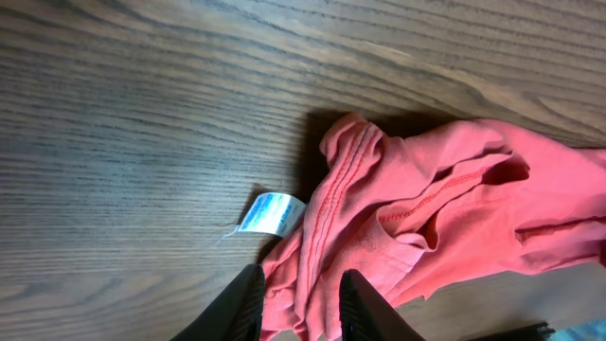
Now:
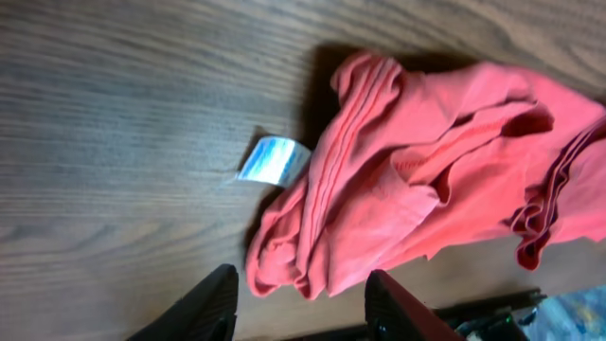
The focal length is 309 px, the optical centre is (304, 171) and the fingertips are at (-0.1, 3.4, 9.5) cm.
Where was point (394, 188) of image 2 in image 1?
[381, 241]
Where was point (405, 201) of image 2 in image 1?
[393, 252]
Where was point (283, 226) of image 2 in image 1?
[281, 274]
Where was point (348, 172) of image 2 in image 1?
[339, 226]
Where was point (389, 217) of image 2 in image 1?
[380, 267]
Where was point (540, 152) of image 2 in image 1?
[524, 194]
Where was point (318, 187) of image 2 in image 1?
[312, 238]
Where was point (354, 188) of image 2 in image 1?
[345, 240]
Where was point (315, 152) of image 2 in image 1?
[308, 208]
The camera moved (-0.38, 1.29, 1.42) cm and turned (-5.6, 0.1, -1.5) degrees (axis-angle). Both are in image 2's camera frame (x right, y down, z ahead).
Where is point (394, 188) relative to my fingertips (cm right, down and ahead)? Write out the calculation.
Match in image 1: (381, 241)
Lens distortion: small
Corrected for the turn = (381, 241) rotated by (5.6, -0.1, 1.5) degrees = (378, 212)
Disparity in y = 212 - 188 = 24 px
Pixels from centre = 212 - 171 = 41 px
Depth = (focal length * move down - pixels from centre * move ahead) / disparity = (309 * 1.29 - 41 * 1.42) / 24 = (398.61 - 58.22) / 24 = 340.39 / 24 = 14.2 cm
Right of the camera = (x - centre x) * depth / focal length = (394 - 304) * 14.2 / 309 = 4.1 cm
Down from the camera = (y - centre y) * depth / focal length = (188 - 171) * 14.2 / 309 = 0.8 cm
Offset = (right, down, depth) - fingertips = (4.1, 0.8, 14.2) - (-0.1, 3.4, 9.5) = (4.2, -2.6, 4.7) cm
Between the fingers? no
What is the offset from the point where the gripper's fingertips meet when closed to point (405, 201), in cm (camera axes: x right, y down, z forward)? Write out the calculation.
Match in image 1: (393, 252)
Lens distortion: small
Corrected for the turn = (393, 252) rotated by (5.6, -0.1, 1.5) degrees = (389, 223)
Disparity in y = 223 - 201 = 22 px
Pixels from centre = 223 - 171 = 52 px
Depth = (focal length * move down - pixels from centre * move ahead) / disparity = (309 * 1.29 - 52 * 1.42) / 22 = (398.61 - 73.84) / 22 = 324.77 / 22 = 14.8 cm
Right of the camera = (x - centre x) * depth / focal length = (405 - 304) * 14.8 / 309 = 4.8 cm
Down from the camera = (y - centre y) * depth / focal length = (201 - 171) * 14.8 / 309 = 1.4 cm
Offset = (right, down, depth) - fingertips = (4.8, 1.4, 14.8) - (-0.1, 3.4, 9.5) = (4.9, -2.0, 5.3) cm
Between the fingers? no
